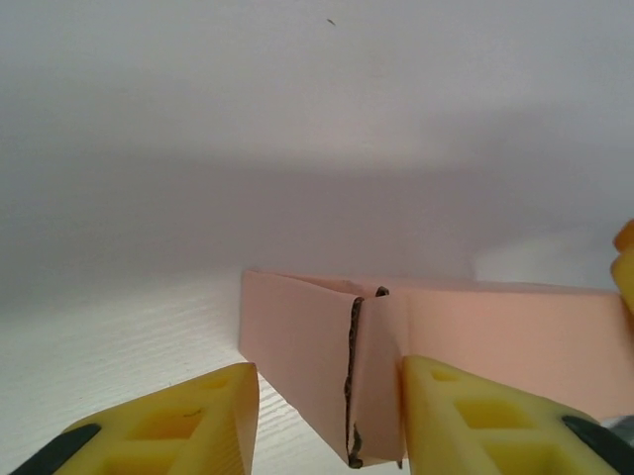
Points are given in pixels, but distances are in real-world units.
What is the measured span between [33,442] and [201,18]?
0.186 metres

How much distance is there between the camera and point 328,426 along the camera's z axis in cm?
9.4

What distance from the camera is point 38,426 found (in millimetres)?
145

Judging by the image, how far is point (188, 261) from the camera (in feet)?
0.557

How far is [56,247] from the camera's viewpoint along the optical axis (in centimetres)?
14.8

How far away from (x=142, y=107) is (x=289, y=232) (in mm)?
85

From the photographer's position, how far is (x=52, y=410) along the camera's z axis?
5.77 inches

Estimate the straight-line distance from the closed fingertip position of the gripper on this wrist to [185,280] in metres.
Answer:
0.097

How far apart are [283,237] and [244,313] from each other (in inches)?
1.61

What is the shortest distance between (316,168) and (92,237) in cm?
10.6

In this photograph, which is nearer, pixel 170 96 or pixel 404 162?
pixel 170 96

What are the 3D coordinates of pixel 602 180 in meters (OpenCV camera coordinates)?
(0.235, -0.046, 0.313)

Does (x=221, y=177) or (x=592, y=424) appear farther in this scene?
(x=221, y=177)

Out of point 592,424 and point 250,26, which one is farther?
point 250,26

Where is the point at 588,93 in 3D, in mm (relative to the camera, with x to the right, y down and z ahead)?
(219, -115, 306)

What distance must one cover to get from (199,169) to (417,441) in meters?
0.139

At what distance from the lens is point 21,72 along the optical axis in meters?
0.144

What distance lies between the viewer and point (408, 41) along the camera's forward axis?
0.226 metres

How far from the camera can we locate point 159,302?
0.539ft

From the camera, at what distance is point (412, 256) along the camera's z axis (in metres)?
0.225

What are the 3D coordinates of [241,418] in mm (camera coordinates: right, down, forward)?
(-15, 37, 79)

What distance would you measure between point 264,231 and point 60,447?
132 mm

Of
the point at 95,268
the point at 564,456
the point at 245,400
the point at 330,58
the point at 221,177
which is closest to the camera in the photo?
the point at 564,456

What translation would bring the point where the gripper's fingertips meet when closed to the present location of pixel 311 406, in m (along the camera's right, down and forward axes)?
(-0.003, 0.011, 0.011)

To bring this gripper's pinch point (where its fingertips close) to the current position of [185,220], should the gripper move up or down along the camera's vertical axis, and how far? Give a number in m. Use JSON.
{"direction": "up", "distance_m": 0.042}

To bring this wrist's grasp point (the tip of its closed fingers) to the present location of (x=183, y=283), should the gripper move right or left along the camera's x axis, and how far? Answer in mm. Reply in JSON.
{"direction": "left", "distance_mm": 59}

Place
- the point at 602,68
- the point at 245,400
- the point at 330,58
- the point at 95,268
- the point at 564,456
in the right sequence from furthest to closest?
the point at 602,68 → the point at 330,58 → the point at 95,268 → the point at 245,400 → the point at 564,456
